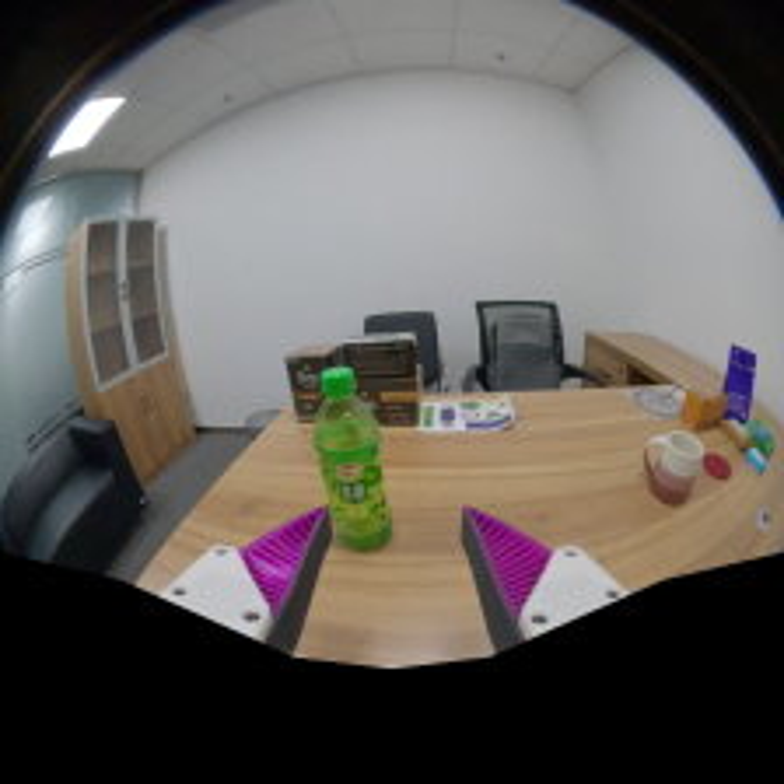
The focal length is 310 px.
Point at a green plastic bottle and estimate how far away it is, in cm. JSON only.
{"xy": [348, 435], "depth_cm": 25.7}
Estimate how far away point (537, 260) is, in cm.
150.7
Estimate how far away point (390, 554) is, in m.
0.301
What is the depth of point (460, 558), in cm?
28.5
